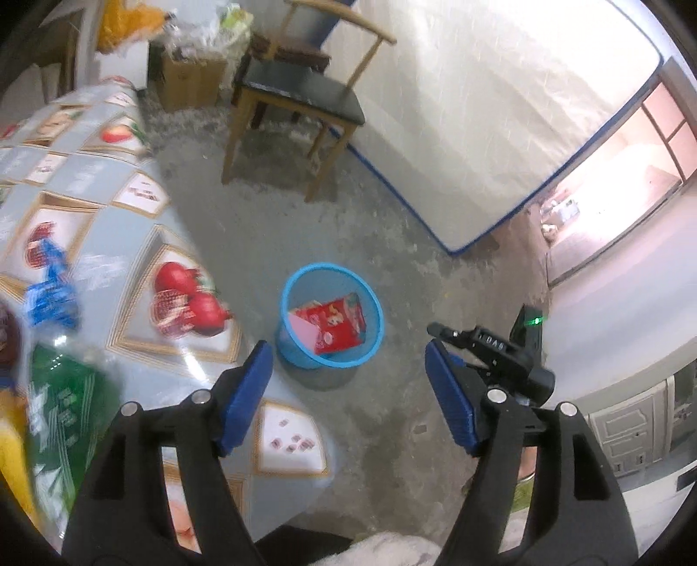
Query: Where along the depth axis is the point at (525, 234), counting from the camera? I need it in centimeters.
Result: It's 244.6 cm away.
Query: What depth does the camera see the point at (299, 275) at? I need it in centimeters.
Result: The depth is 59.5 cm.
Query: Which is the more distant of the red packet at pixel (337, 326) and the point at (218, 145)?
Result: My answer is the point at (218, 145).
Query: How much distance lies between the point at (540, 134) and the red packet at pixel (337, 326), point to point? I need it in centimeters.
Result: Around 117.0 cm, point to point.
